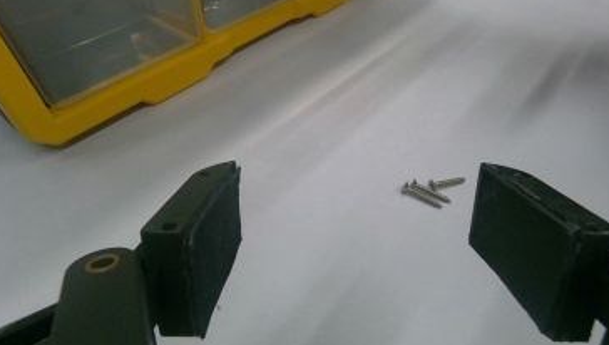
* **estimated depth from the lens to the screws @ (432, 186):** 21.2 cm
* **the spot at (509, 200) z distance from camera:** 8.6 cm
